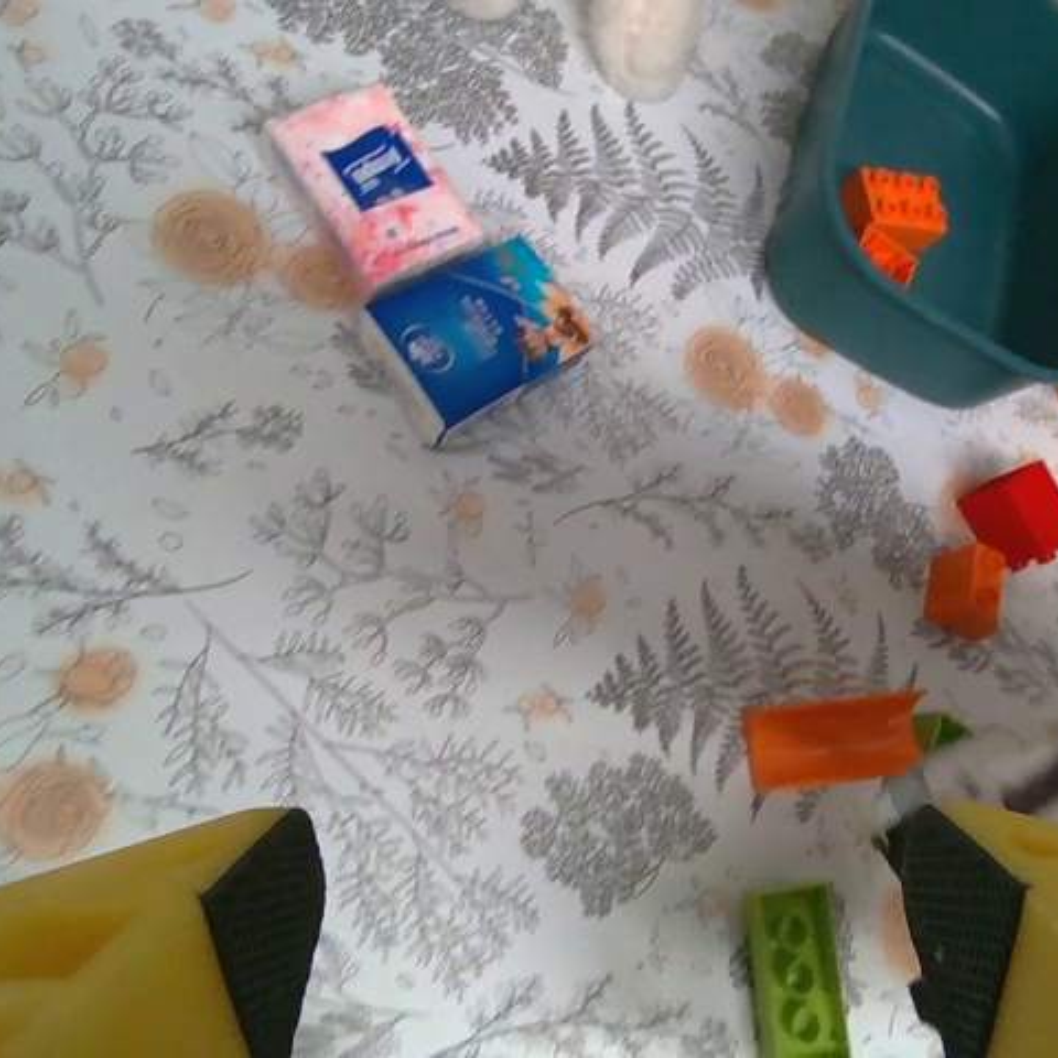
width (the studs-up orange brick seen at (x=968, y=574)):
31 millimetres
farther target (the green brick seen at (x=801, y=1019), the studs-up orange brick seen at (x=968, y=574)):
the studs-up orange brick
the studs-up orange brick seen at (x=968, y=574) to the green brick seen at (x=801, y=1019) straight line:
194 millimetres
